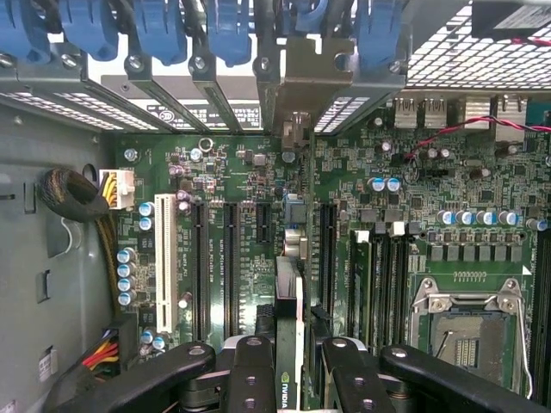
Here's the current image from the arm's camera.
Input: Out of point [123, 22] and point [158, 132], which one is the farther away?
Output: Between point [123, 22] and point [158, 132], the greater distance from the camera belongs to point [158, 132].
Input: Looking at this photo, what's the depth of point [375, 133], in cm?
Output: Looking through the camera, point [375, 133] is about 21 cm away.
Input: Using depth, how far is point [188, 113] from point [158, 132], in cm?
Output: The distance from point [188, 113] to point [158, 132] is 6 cm.
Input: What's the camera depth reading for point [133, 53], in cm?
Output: The scene depth at point [133, 53] is 10 cm.
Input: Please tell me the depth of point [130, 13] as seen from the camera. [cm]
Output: Point [130, 13] sits 10 cm from the camera.
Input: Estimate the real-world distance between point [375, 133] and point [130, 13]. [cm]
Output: Measured point to point, point [375, 133] and point [130, 13] are 16 cm apart.
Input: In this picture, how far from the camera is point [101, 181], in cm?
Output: Along the camera's viewing axis, point [101, 181] is 19 cm out.
